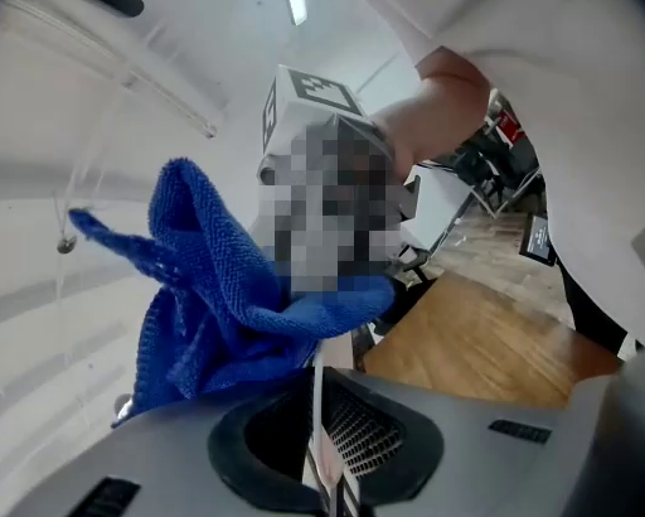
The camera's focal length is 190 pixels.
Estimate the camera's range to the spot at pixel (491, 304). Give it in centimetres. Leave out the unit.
47.1
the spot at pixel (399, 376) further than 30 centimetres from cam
Yes
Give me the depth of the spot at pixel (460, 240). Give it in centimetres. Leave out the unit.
200.9
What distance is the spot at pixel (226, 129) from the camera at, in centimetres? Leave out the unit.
225.5
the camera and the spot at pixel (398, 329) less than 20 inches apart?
No
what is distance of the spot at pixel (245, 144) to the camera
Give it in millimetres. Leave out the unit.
2286
